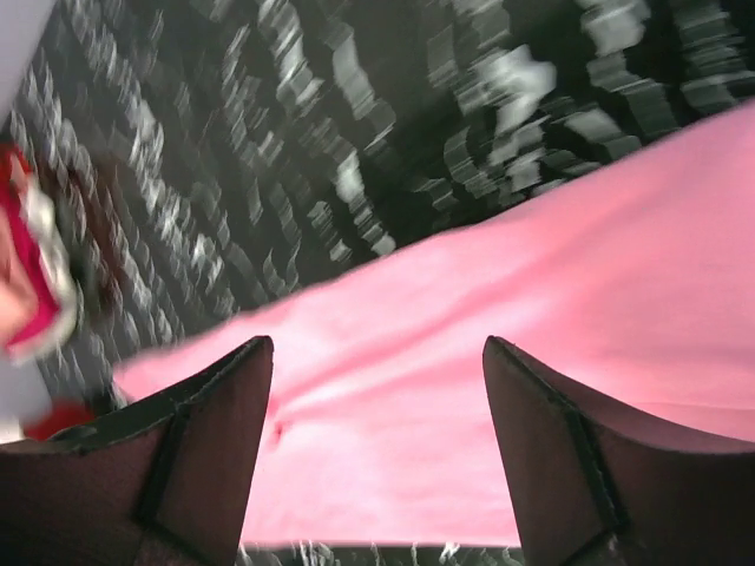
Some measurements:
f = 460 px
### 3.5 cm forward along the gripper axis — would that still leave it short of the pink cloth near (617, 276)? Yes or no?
Yes

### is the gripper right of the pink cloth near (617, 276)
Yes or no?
No

